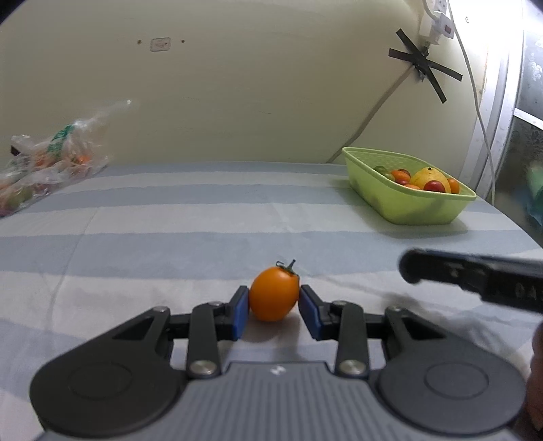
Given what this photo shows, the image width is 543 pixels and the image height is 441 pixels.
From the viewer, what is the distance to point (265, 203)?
0.973 feet

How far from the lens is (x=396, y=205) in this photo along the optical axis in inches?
10.45

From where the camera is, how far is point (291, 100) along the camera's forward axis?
1.315 feet

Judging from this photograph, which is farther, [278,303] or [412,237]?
[412,237]

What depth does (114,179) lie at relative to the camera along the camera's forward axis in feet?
1.09

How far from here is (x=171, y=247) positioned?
0.695 feet

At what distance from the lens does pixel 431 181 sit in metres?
0.26

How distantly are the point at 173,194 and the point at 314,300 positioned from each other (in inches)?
9.65

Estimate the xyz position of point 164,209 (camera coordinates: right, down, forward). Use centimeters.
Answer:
(-12.8, -2.7, 26.5)

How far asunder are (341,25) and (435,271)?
44.1 centimetres

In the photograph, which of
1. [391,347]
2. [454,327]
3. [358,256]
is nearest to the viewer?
[391,347]

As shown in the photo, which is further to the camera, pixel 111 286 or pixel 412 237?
pixel 412 237

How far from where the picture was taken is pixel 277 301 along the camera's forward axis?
0.14 meters

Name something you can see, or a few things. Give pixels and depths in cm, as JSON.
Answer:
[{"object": "orange tomato", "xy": [274, 293], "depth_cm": 13.9}, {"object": "striped bedsheet", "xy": [170, 217], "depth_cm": 25.2}]

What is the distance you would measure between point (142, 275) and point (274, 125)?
349 millimetres

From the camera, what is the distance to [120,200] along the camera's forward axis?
0.28m

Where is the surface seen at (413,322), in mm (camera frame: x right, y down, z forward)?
(51, 34, 81)

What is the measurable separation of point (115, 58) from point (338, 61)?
0.39 m
